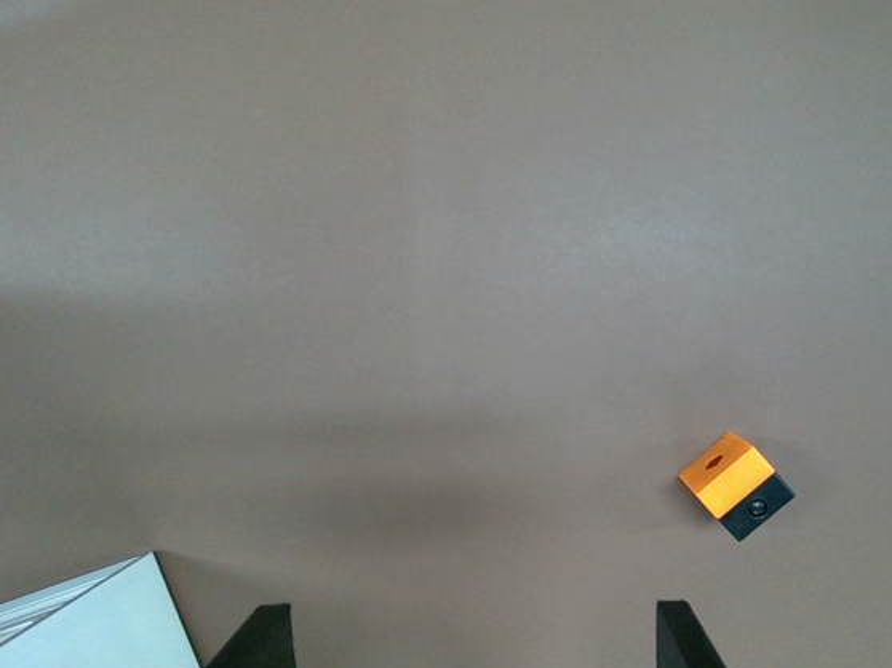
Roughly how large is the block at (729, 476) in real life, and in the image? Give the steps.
Actual size ≈ 8.7 cm
Opposite edges: (707, 451), (766, 518)
Apparent size = sqrt((766 - 707)^2 + (518 - 451)^2) = 89 px
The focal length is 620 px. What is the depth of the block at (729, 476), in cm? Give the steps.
Depth = focal length * actual size / apparent size = 620 * 8.7 / 89 = 60.6 cm
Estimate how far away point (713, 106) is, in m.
0.606
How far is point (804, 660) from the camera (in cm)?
67.5
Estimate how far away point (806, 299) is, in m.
0.627
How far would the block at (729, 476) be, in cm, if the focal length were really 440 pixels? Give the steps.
Depth = focal length * actual size / apparent size = 440 * 8.7 / 89 = 43.0 cm
